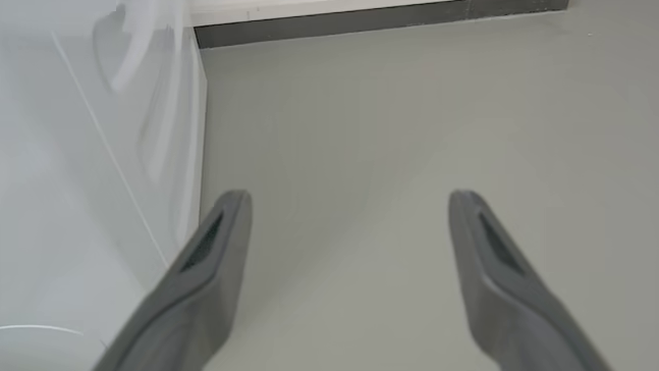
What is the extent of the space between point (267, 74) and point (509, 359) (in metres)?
0.82

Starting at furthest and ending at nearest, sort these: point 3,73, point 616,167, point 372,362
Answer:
point 616,167 → point 372,362 → point 3,73

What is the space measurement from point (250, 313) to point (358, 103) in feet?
1.25

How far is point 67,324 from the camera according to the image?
0.42 metres

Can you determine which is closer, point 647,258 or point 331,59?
point 647,258

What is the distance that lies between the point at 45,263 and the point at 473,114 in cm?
61.0

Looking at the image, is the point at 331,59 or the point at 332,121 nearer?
the point at 332,121

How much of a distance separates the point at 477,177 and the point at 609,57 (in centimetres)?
38.8

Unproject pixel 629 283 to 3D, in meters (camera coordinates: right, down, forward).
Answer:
(0.343, 0.112, 0.566)

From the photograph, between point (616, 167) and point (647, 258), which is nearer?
point (647, 258)

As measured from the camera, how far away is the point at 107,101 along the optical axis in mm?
369

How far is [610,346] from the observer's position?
0.52 m

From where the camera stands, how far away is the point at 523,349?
79 mm

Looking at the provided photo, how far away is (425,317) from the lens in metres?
0.55

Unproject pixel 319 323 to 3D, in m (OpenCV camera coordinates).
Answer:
(-0.012, 0.149, 0.552)

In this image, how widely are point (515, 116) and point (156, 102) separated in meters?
0.52

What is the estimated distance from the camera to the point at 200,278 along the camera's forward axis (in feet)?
0.28

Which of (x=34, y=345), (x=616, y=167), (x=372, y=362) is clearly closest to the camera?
(x=34, y=345)

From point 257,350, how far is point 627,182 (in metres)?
0.53

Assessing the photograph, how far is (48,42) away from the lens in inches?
11.24

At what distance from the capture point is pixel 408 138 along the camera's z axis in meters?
0.74

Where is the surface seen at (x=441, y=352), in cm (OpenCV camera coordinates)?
(11.6, 17.3, 52.5)

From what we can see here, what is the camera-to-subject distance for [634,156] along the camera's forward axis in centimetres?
69.5
